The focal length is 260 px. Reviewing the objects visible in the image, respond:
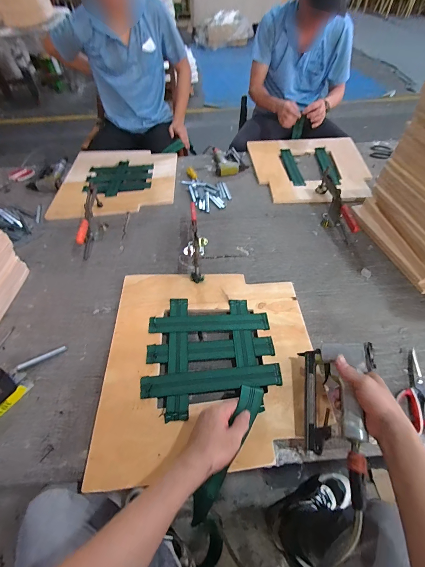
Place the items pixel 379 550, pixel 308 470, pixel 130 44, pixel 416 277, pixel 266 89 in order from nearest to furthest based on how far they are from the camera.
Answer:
pixel 379 550 → pixel 416 277 → pixel 308 470 → pixel 130 44 → pixel 266 89

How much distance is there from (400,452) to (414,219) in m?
0.599

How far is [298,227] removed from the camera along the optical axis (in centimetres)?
90.5

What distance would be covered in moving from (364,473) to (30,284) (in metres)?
0.896

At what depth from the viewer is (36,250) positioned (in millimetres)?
856

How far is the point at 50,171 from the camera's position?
1.115 m

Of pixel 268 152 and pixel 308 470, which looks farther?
pixel 268 152

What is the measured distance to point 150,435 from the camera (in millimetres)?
516

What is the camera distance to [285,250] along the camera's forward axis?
2.735ft

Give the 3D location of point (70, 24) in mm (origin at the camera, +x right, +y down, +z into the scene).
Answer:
(-582, -1056, 1044)

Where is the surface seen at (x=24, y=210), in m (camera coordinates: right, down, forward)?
(-0.705, -0.275, 0.975)

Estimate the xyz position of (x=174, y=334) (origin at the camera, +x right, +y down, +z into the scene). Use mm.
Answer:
(-94, 125, 652)

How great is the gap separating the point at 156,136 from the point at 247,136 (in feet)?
1.568

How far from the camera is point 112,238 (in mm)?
890

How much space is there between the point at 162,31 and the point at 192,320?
1.307 metres

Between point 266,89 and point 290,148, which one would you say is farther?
point 266,89

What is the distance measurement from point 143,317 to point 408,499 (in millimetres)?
572

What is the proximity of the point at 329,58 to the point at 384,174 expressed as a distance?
83.9 centimetres

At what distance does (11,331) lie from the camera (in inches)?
26.76

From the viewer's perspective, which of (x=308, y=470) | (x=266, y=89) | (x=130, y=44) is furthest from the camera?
(x=266, y=89)

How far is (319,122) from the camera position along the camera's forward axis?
3.844 feet

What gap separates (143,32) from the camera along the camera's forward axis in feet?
3.639

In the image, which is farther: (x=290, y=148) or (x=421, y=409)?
(x=290, y=148)
